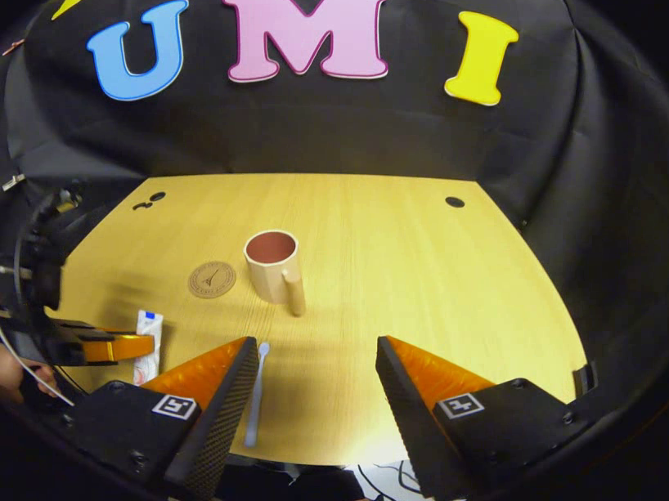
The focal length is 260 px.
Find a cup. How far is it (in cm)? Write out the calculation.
Position in the image: (271, 247)
Opposite edges: (250, 277), (300, 271)
Apparent span = √((300 - 250)² + (277 - 271)²) = 50 px
Physical span ≈ 6.6 cm
Depth = focal length × physical span / apparent span = 260 × 6.6 / 50 = 34.3 cm
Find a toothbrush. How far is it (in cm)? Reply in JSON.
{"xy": [265, 345], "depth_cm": 30.3}
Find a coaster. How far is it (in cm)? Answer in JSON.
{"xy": [210, 282], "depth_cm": 39.7}
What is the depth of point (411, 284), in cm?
37.6
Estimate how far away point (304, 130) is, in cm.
60.9
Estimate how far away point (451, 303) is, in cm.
33.8
